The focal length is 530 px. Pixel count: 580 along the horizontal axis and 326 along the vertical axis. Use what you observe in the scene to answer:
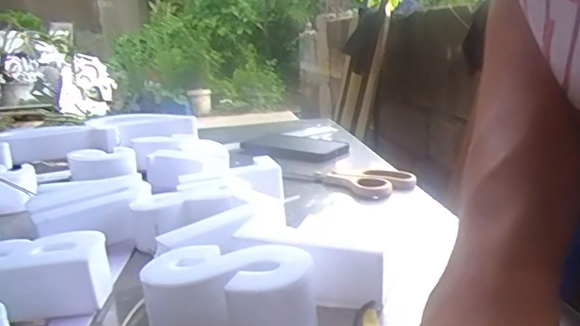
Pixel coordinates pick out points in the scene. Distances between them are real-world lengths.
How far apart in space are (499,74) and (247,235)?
8.33 inches

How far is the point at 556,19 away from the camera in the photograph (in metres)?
0.211

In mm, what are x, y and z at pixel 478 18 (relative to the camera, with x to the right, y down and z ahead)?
(600, -460, 1681)

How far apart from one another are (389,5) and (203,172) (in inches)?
74.59

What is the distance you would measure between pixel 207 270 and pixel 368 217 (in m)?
0.307

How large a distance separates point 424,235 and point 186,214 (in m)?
0.290

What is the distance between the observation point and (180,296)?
326 millimetres

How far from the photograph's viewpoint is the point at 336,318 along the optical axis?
1.143ft

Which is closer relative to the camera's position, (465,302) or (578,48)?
(465,302)

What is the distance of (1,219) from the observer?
629 millimetres

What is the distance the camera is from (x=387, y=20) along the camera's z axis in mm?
2211

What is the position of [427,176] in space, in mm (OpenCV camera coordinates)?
(608, 58, 2350)

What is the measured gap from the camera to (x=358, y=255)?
349mm

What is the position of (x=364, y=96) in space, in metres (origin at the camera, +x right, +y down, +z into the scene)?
(0.310, -0.279, 2.214)

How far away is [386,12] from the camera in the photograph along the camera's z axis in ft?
7.324

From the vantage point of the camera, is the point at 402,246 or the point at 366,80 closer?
the point at 402,246

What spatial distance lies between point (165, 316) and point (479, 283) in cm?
22.8

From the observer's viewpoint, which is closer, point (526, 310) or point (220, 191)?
point (526, 310)

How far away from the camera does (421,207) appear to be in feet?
2.003

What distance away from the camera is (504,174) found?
188 mm

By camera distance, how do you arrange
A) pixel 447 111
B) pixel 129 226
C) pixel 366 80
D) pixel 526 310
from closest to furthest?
pixel 526 310 → pixel 129 226 → pixel 447 111 → pixel 366 80

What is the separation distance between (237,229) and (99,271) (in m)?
0.107

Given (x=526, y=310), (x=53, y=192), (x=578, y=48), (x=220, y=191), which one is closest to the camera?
(x=526, y=310)
